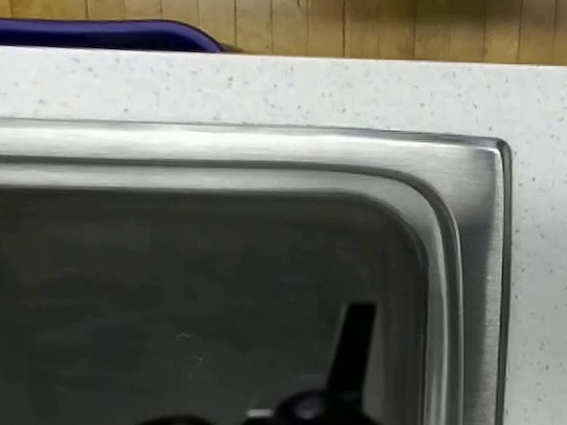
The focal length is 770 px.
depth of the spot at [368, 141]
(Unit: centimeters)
44.4 centimeters.
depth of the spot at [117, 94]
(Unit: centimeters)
46.2 centimeters.
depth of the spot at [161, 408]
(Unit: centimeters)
62.4 centimeters.
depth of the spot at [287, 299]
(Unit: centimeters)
58.9 centimeters.
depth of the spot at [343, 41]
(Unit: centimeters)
128.7 centimeters.
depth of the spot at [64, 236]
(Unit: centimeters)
59.9 centimeters.
